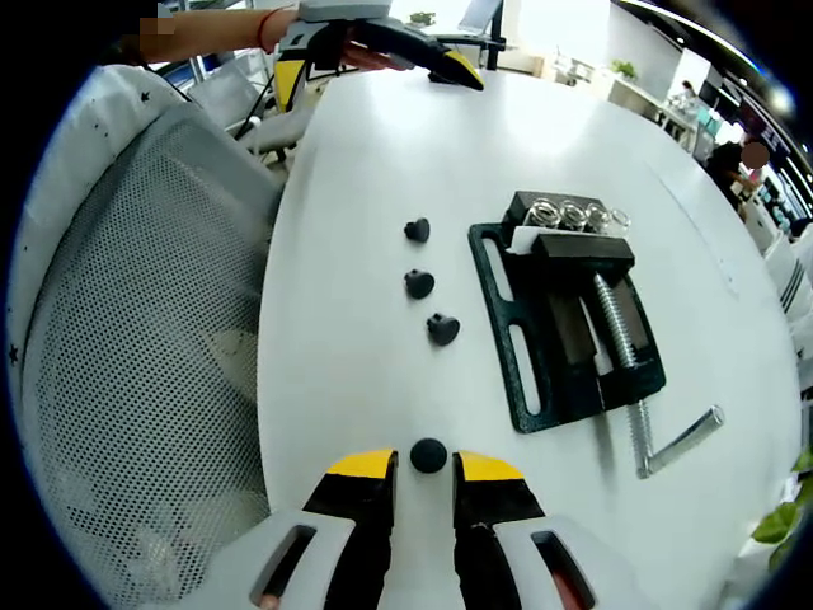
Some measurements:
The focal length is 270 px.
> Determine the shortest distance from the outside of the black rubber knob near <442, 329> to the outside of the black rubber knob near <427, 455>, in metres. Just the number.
0.053
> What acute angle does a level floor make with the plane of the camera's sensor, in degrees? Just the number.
28
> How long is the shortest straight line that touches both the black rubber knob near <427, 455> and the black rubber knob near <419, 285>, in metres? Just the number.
0.085
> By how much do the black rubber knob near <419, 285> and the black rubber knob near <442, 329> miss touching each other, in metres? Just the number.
0.016
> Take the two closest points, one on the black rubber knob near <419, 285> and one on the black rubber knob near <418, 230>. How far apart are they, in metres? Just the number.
0.029
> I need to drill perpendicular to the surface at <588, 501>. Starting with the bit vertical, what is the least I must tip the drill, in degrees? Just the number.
0
